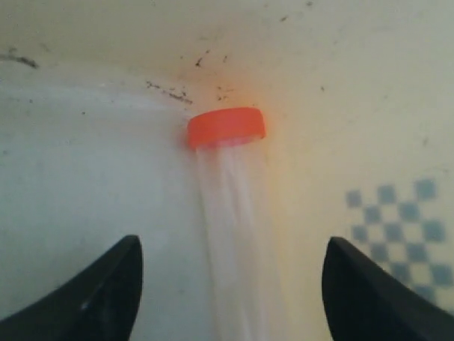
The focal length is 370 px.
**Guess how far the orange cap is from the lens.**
It's roughly 6.2in from the lens.

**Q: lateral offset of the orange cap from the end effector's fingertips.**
Maybe 0.2in left.

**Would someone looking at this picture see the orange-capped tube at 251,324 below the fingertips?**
Yes.

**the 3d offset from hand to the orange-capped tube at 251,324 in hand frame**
To get to the orange-capped tube at 251,324: 0.2in right, 1.9in down and 1.0in forward.

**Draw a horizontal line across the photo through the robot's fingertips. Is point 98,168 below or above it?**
In the photo, point 98,168 is above the robot's fingertips.

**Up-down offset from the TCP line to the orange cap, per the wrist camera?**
That's 1.3in up, gripper frame.

